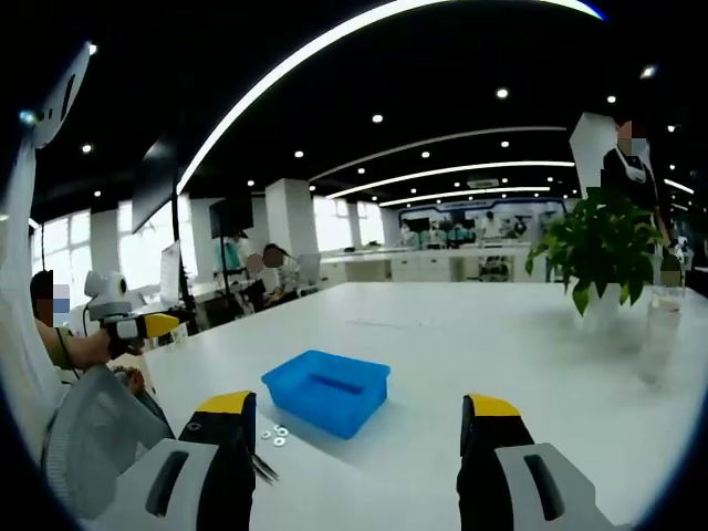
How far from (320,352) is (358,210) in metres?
5.168

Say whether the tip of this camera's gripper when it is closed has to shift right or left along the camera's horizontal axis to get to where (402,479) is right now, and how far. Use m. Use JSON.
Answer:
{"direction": "right", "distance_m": 0.043}

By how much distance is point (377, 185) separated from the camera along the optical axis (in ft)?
15.884

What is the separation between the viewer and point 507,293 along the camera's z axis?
2.491ft

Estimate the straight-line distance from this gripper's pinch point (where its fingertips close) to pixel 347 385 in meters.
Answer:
0.262

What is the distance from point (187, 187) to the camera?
10.589 feet

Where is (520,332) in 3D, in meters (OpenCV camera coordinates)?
(0.389, 0.113, 0.445)

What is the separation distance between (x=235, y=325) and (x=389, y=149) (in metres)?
3.674

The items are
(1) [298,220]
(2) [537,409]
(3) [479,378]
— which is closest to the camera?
(2) [537,409]

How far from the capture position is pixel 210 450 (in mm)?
71

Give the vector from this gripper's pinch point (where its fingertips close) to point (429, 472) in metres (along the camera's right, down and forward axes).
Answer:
(0.073, 0.136, 0.052)

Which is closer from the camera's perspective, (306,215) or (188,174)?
(188,174)

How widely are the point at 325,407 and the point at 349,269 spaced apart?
320.4 centimetres

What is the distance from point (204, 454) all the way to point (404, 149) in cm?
431.5

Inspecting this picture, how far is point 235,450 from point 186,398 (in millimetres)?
386

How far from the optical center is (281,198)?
153.83 inches

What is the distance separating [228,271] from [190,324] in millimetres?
1059

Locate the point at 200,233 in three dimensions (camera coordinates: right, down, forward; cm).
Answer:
(-291.1, -94.7, 360.7)

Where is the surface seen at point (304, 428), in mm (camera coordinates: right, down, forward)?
(-70, 198, 271)

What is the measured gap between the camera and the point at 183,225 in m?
3.289

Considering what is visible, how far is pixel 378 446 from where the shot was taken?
0.231 m

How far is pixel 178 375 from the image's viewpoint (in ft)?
1.311

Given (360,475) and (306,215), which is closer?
(360,475)

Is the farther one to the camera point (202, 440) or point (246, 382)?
point (246, 382)

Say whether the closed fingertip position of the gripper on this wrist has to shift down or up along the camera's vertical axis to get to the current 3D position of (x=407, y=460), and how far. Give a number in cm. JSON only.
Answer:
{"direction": "down", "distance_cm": 13.4}

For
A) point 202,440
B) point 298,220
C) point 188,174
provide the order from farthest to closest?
point 298,220 > point 188,174 > point 202,440

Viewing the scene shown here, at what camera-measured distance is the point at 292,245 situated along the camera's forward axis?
4036 mm
